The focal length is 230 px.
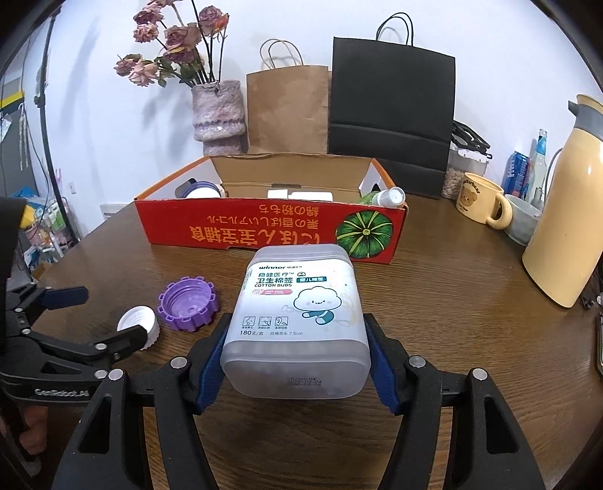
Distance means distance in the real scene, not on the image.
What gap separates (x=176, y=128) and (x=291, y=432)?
0.80 m

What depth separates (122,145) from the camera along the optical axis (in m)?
0.65

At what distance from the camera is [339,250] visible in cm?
13.6

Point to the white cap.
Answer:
(138, 322)

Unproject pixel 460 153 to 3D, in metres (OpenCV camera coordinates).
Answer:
(0.333, -0.209, 0.355)

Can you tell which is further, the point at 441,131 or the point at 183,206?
the point at 441,131

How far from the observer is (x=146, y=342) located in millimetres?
150

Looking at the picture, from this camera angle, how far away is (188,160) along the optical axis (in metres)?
0.64

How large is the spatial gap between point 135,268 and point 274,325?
0.813ft

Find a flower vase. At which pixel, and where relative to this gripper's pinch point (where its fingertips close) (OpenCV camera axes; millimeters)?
(219, 117), offset (-181, -350, 307)

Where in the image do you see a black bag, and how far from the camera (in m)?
[392, 113], 0.360 m

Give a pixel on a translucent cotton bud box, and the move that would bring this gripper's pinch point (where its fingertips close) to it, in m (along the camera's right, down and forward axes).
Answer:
[298, 320], offset (-0.001, -0.010, -0.037)

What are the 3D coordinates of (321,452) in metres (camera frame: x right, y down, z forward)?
(0.014, 0.119, 0.102)

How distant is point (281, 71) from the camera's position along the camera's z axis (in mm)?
402

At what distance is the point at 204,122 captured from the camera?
0.44 metres

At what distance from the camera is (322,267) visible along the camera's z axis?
121 mm

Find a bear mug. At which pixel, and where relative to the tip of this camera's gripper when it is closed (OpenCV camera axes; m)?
(481,200), offset (0.343, -0.140, 0.197)

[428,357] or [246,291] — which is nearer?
[246,291]

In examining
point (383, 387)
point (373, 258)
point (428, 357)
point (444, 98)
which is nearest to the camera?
point (383, 387)

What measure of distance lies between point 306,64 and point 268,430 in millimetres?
646

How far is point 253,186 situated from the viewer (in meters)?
0.44

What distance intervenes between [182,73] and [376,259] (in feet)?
1.92

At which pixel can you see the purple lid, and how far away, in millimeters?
(187, 303), 186 millimeters
